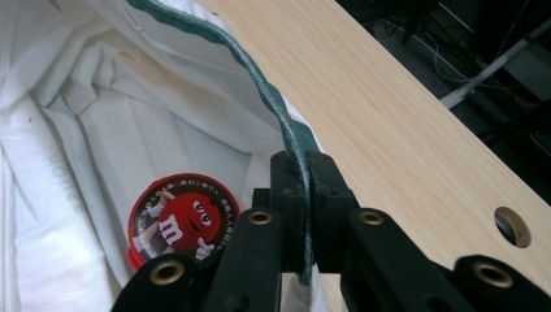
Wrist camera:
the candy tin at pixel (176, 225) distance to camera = 16.1 cm.
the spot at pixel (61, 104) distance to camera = 24.5 cm.
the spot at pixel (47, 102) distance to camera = 23.6 cm.
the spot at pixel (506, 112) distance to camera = 165.9 cm.
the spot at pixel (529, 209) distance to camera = 36.2 cm.
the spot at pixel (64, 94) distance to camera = 25.3 cm.
